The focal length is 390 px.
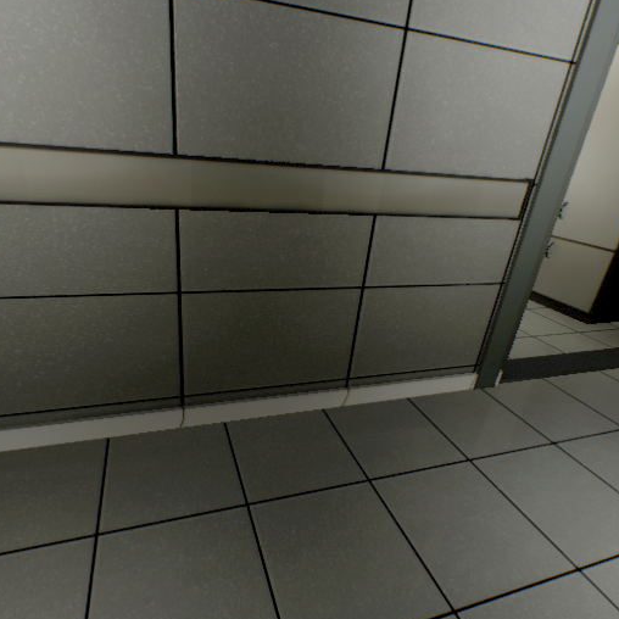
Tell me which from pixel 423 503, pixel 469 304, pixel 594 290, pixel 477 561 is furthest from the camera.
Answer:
pixel 594 290

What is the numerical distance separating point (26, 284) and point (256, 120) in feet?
3.25

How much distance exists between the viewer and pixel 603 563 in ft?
4.53

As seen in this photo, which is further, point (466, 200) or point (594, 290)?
point (594, 290)

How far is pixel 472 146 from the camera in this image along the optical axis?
1.73 meters

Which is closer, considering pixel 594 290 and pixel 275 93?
pixel 275 93

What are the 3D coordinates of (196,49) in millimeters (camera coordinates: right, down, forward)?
(-360, -824, 1225)

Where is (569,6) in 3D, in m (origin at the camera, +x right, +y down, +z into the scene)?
(1.02, -1.20, 1.65)

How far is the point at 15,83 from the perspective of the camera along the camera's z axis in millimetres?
1084

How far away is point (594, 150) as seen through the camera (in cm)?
341

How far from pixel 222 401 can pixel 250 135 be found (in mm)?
1129

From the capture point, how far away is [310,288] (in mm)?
1710

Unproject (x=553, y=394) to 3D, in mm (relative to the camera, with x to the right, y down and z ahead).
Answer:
(1418, 498, 2396)

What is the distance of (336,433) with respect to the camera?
5.98 feet

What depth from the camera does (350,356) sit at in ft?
6.37

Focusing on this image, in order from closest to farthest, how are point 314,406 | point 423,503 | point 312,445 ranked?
1. point 423,503
2. point 312,445
3. point 314,406

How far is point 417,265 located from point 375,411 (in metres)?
0.76

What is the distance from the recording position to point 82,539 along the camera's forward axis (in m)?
1.18

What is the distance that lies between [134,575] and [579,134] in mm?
2473

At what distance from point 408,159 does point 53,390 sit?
171 cm

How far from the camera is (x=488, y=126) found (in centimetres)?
172

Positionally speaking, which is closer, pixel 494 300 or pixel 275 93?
pixel 275 93

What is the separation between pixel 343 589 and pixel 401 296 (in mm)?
1215
